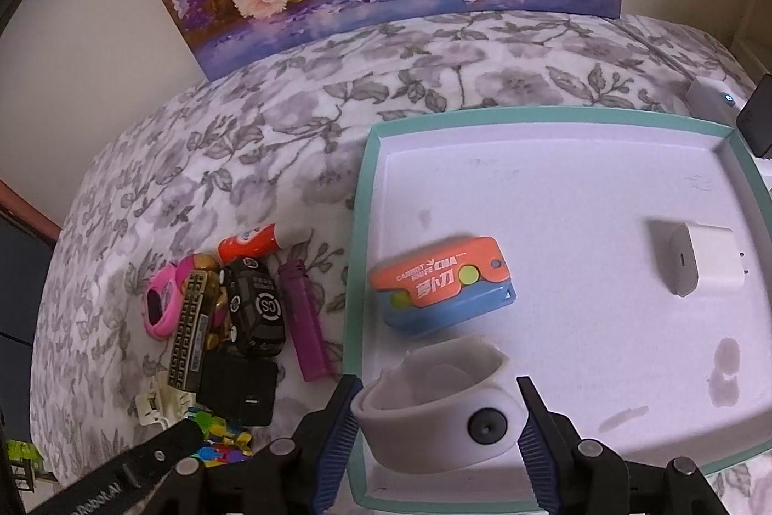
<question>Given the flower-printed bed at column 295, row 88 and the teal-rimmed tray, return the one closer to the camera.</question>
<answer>The teal-rimmed tray</answer>
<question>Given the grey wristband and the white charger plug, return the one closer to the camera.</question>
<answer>The grey wristband</answer>
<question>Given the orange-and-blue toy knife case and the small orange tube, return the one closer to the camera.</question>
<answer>The orange-and-blue toy knife case</answer>
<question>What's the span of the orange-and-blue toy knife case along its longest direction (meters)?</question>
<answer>0.07 m</answer>
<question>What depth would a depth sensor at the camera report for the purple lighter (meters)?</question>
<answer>0.20 m</answer>
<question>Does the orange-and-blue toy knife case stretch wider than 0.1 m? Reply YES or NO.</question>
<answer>NO</answer>
